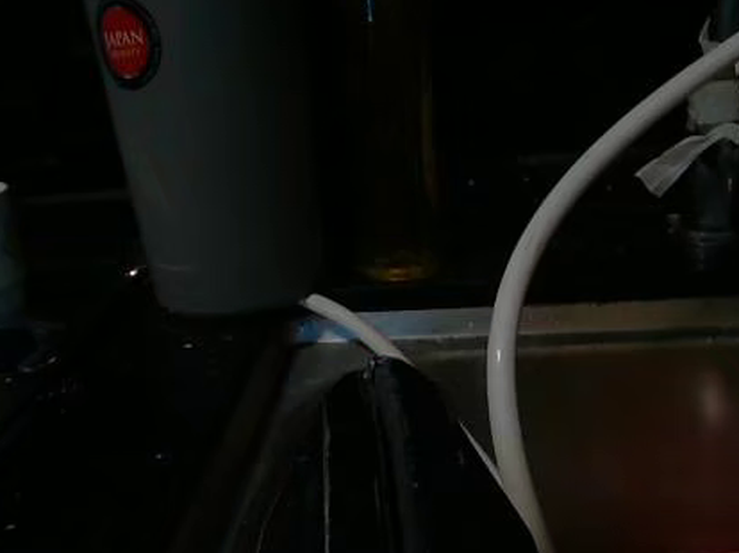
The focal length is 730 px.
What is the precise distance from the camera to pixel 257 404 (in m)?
0.368

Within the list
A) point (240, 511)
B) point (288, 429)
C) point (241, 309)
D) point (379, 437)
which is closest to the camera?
point (379, 437)

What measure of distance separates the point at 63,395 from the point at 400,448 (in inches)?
12.62

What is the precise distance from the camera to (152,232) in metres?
0.429

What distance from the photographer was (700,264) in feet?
1.509

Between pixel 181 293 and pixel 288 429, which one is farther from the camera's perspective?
pixel 181 293

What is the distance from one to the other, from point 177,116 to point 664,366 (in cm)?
31.0

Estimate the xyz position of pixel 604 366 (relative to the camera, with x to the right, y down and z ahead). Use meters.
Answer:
(0.136, 0.053, 0.431)

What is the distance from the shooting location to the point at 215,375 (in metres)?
0.369

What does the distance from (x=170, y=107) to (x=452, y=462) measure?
0.347 metres

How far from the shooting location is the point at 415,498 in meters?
0.072

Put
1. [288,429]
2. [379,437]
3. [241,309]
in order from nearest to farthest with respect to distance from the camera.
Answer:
1. [379,437]
2. [288,429]
3. [241,309]

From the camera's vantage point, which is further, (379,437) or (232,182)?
(232,182)

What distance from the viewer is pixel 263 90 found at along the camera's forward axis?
393 millimetres

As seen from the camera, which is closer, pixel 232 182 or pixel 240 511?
pixel 240 511

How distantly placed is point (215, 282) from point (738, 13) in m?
0.333

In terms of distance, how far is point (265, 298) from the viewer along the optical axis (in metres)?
0.434

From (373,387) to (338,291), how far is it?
1.228 ft

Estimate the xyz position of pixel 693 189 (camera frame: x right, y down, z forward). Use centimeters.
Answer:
(19.3, -5.2, 44.7)

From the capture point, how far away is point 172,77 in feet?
1.239

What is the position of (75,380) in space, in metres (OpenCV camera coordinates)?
(-0.155, 0.055, 0.368)

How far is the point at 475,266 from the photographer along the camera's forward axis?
1.566ft

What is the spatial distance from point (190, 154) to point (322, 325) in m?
0.133
